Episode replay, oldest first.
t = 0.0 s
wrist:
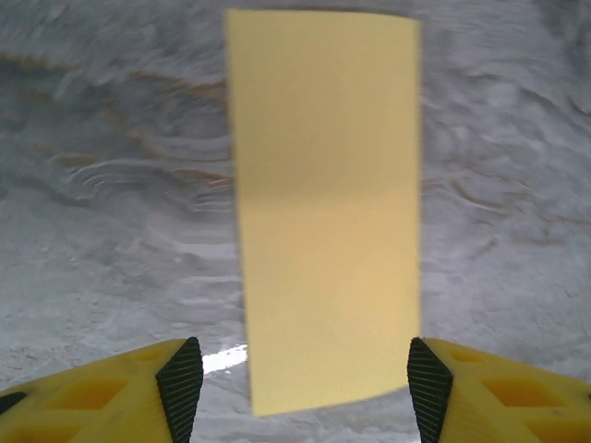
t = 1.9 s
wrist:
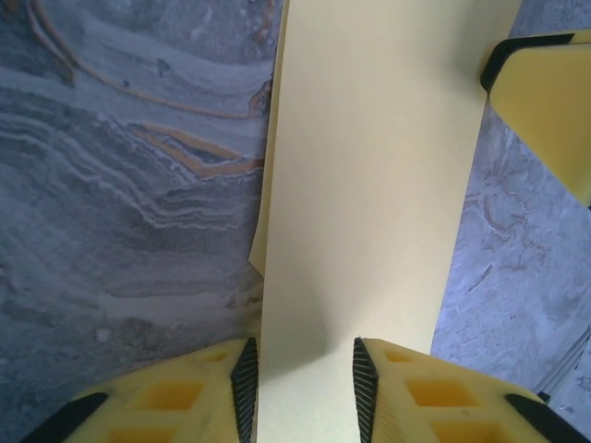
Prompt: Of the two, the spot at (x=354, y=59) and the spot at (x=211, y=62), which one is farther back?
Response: the spot at (x=354, y=59)

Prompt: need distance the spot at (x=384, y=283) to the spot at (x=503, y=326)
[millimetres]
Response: 166 mm

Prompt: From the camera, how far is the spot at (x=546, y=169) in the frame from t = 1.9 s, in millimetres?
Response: 201 mm

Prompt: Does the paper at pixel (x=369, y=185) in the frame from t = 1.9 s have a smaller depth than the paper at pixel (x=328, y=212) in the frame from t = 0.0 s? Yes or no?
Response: yes

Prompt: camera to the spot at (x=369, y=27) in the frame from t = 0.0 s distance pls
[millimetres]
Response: 181 mm

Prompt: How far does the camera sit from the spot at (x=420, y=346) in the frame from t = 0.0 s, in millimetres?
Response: 86 mm

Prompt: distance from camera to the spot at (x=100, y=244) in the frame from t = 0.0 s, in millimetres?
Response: 151 mm

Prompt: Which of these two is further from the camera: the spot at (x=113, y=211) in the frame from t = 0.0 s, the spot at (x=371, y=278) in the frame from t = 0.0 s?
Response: the spot at (x=371, y=278) in the frame from t = 0.0 s

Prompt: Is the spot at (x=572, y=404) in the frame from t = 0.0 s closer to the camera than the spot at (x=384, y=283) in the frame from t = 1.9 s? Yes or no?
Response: yes

